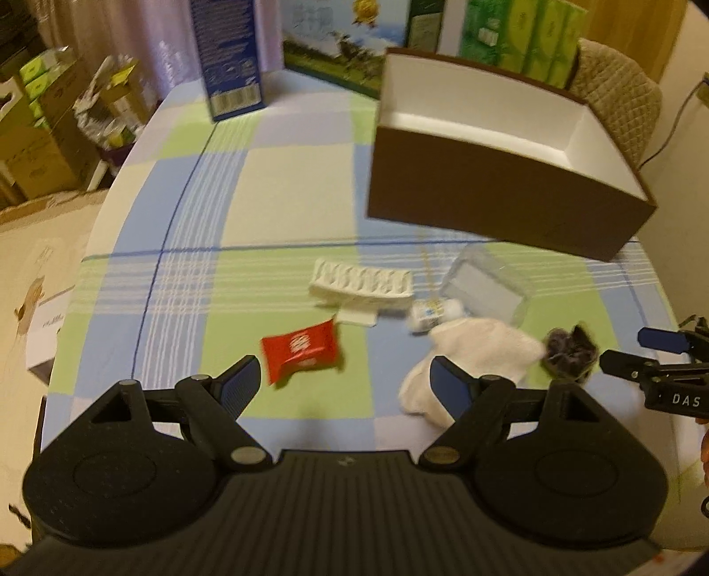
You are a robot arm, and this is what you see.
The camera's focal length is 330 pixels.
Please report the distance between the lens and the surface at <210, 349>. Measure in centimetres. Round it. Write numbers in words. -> twenty-seven centimetres
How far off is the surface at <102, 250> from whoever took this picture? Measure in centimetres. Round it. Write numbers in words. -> thirty-two centimetres
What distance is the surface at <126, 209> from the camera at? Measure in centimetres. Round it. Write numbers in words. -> thirty-six centimetres
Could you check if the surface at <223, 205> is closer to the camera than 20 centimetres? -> no
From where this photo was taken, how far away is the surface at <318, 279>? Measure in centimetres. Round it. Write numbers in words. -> twenty-six centimetres
